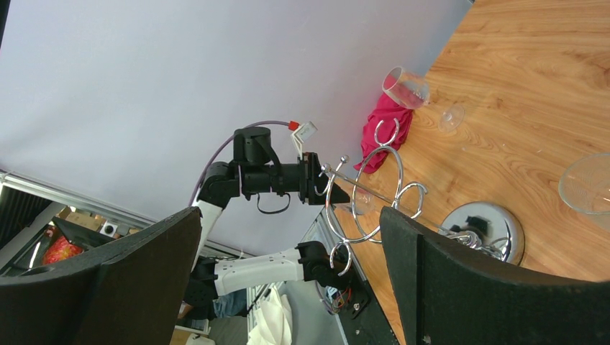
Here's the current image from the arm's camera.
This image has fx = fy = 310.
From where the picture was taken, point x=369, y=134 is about 35 inches away.
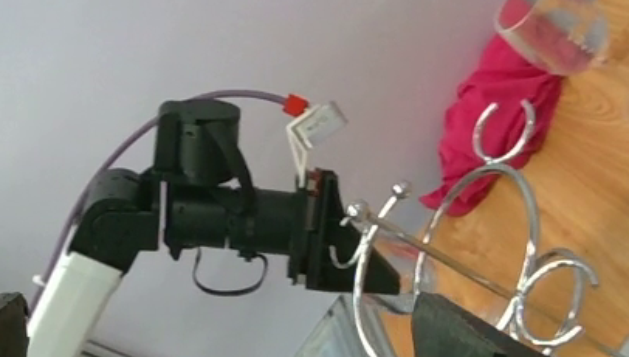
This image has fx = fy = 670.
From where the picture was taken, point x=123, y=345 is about 39 inches away.
